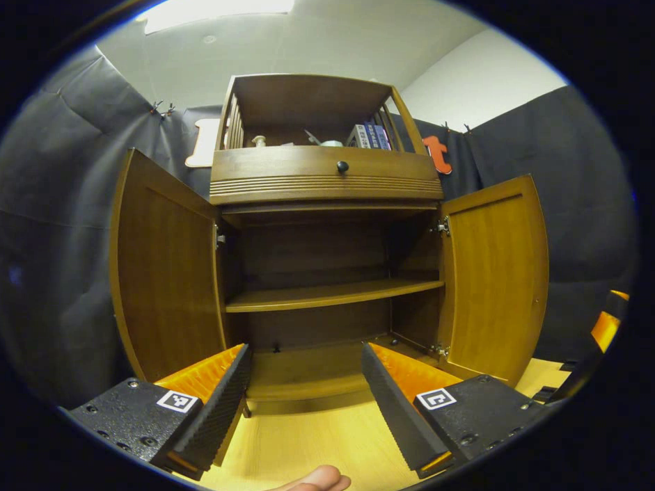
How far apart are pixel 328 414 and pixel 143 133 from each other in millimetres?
1258

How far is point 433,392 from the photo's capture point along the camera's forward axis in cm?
6.6

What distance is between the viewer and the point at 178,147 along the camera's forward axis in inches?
27.57

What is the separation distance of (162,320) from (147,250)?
86 mm

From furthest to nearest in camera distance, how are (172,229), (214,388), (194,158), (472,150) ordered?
(472,150) > (194,158) > (172,229) > (214,388)

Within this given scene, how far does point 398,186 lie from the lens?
45.4 centimetres

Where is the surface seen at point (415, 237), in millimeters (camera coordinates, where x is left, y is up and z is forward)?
(-264, 27, 626)

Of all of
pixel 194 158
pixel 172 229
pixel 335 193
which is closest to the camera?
pixel 172 229

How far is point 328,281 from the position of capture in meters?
0.781

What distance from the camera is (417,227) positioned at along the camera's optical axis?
61.5 cm

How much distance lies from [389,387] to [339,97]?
895mm

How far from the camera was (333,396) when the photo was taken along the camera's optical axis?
1.570ft

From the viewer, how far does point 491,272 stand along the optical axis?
0.353m

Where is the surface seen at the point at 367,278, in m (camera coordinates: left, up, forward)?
(-0.149, -0.138, 0.808)

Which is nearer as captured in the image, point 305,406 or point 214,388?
point 214,388

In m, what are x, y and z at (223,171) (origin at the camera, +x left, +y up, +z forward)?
(0.200, 0.167, 0.380)

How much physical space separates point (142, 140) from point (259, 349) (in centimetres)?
106.2

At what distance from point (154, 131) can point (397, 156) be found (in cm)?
98.5

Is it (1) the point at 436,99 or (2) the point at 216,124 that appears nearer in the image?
(2) the point at 216,124

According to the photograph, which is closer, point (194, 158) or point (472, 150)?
point (194, 158)

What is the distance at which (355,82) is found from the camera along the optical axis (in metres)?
0.564

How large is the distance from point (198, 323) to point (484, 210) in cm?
55.6

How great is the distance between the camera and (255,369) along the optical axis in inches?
23.20
